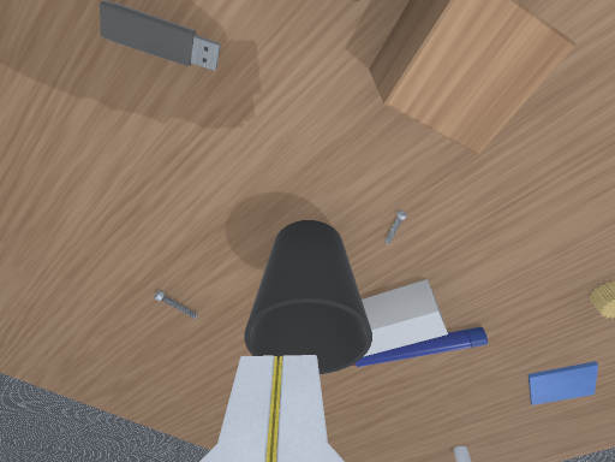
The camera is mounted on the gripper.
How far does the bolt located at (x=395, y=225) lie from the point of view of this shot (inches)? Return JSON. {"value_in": 9.5}
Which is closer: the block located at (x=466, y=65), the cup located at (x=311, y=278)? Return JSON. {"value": "block"}
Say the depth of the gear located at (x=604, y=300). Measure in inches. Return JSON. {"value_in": 10.9}
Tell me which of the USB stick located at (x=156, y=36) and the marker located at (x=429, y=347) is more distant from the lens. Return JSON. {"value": "marker"}
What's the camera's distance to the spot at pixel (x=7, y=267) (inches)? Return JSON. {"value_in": 10.8}
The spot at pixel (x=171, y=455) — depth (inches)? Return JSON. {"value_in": 89.8}
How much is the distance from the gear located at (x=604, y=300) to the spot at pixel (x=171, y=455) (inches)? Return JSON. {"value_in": 103.5}
